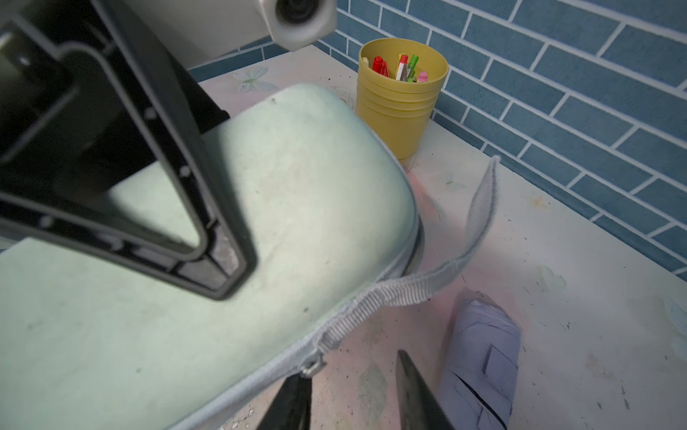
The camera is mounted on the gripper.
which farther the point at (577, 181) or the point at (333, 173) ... the point at (577, 181)
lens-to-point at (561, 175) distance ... 42.4 cm
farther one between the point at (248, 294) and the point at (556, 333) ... the point at (556, 333)
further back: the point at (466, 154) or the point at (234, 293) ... the point at (466, 154)
